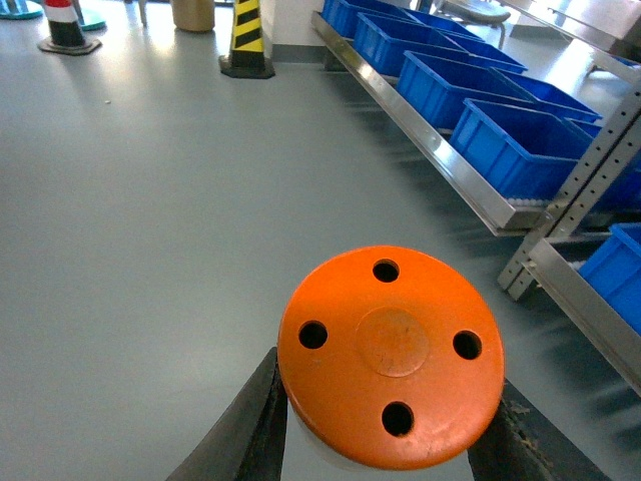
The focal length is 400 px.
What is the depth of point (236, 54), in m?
2.434
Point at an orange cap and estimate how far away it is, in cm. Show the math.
Pixel: (391, 348)
Edge pixels: (278, 358), (503, 358)
Size in pixels = 503 - 278 = 225 px
Actual size ≈ 4.0 cm
Distance from the camera = focal length · actual size / size in pixels = 400 · 4.0 / 225 = 7.1 cm
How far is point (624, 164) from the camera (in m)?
1.024
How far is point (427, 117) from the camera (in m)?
1.574
